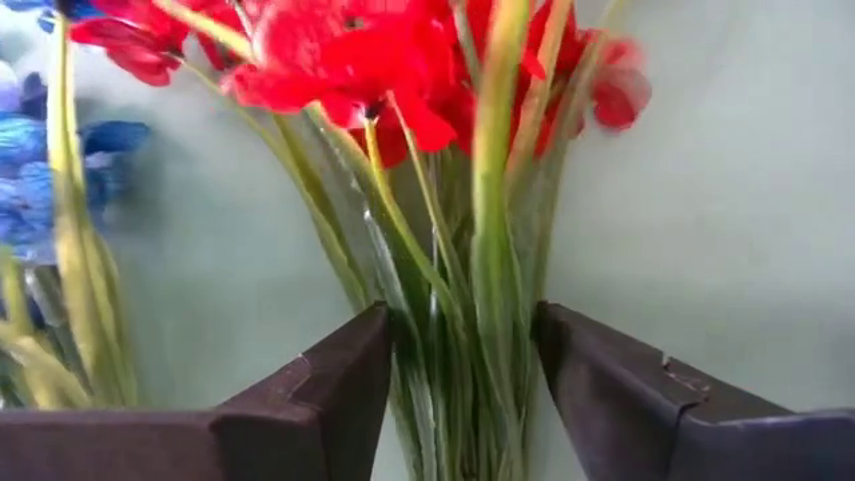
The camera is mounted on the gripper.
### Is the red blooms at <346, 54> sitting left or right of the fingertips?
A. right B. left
B

